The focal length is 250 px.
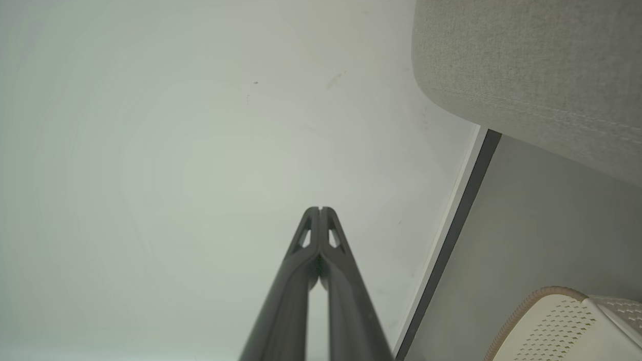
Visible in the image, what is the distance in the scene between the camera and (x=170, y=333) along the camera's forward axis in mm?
820

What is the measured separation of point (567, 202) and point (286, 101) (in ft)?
1.835

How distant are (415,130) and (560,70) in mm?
409

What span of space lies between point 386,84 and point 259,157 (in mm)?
319

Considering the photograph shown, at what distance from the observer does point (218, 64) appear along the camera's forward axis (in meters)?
0.486

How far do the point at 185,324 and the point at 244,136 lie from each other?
0.674 m

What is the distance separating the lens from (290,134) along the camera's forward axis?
55.8 cm

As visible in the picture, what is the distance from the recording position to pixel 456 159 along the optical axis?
60.4cm

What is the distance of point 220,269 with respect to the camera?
2.390 ft

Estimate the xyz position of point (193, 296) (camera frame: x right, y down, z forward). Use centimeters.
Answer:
(-38.6, 35.1, 76.3)

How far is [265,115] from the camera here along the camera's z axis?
1.765 ft

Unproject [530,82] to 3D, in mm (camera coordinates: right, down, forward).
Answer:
(163, -76, 190)

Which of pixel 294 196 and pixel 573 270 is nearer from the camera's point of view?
pixel 573 270

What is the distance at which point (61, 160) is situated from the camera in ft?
1.738

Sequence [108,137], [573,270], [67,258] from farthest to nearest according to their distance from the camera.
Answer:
[67,258] → [108,137] → [573,270]

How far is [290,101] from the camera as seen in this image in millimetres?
526

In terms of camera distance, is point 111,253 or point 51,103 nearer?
point 51,103

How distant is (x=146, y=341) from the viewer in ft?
2.671

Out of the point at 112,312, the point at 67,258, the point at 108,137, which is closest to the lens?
the point at 108,137

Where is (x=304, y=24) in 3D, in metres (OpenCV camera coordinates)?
(-0.031, -0.289, 0.462)

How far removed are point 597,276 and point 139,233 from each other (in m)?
0.939

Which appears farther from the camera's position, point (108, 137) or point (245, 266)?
point (245, 266)

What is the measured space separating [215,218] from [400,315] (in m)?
0.692
